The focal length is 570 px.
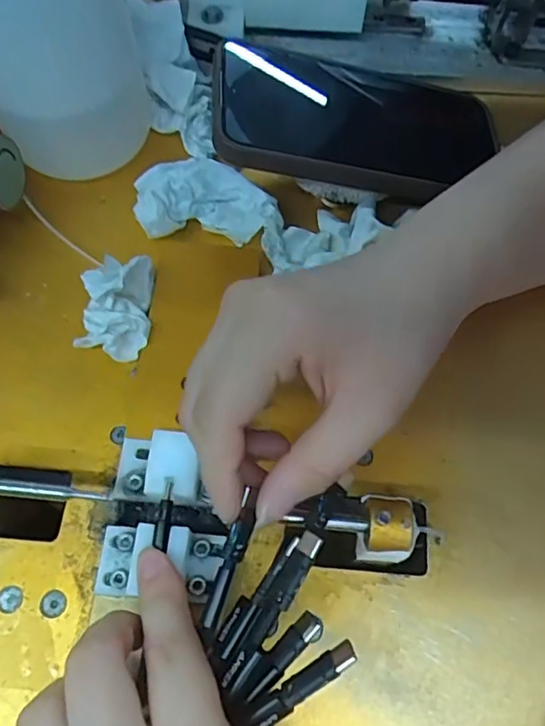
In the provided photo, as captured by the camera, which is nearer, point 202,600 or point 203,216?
point 202,600

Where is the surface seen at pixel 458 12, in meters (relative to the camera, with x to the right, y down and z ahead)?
(0.117, -0.220, 0.358)

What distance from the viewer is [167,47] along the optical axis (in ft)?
1.07

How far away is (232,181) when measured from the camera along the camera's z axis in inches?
11.57

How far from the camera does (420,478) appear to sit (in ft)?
0.83

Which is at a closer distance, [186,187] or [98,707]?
[98,707]

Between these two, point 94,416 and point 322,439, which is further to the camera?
point 94,416

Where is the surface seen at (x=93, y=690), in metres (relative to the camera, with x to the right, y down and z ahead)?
(-0.051, 0.093, 0.162)

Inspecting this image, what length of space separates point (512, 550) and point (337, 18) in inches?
12.05

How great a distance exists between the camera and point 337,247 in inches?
11.59

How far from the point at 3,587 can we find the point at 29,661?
31 mm

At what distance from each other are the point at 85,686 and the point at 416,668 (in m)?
0.13

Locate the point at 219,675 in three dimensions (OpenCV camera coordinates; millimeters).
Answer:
(-16, 98, 179)

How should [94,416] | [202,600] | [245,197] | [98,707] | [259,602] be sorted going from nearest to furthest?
[98,707], [259,602], [202,600], [94,416], [245,197]

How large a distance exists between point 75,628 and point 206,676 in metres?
0.08

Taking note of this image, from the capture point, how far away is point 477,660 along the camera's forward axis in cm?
22.4

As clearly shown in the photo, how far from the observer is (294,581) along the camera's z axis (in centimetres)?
18.2

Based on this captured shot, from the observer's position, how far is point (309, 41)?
13.72 inches

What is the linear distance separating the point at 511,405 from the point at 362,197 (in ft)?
0.43

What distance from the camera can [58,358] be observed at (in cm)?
27.9

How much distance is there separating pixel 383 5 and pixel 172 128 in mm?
150

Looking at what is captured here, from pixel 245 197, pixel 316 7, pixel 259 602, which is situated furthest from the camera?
pixel 316 7

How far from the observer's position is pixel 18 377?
0.28 m
